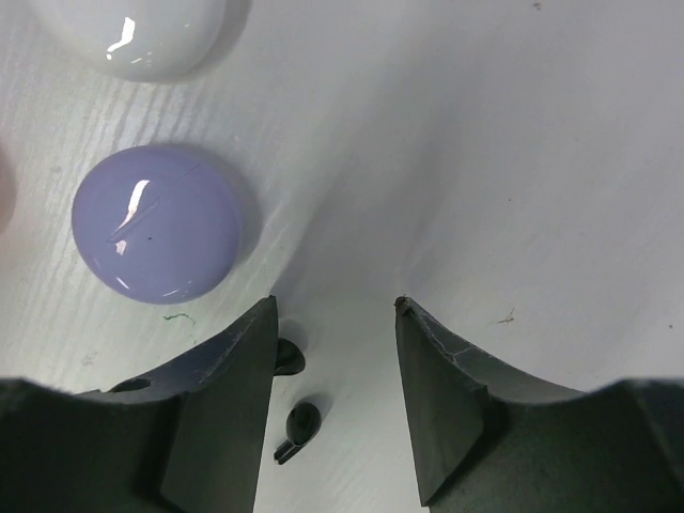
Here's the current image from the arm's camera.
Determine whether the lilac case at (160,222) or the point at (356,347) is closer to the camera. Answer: the lilac case at (160,222)
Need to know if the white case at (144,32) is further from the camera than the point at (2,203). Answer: nope
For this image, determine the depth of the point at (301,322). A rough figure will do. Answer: 6 in
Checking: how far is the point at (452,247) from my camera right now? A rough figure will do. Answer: 6 in
